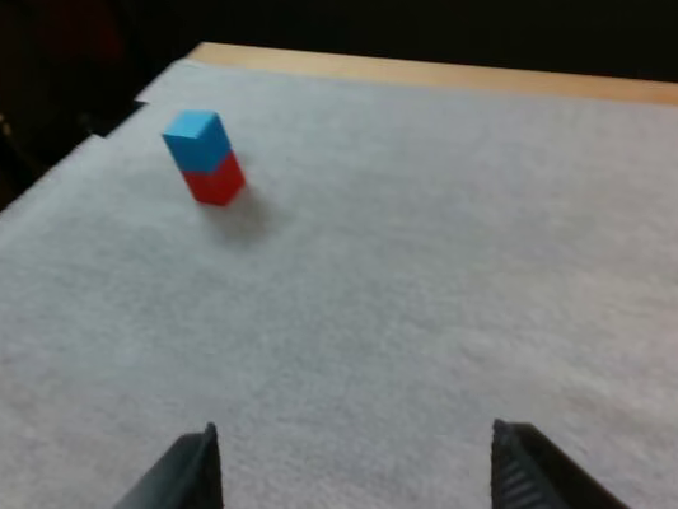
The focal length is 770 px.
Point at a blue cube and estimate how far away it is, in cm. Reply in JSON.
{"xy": [197, 143], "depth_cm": 67.7}
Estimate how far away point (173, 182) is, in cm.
77.7
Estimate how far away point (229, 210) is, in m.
0.716
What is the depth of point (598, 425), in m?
0.459
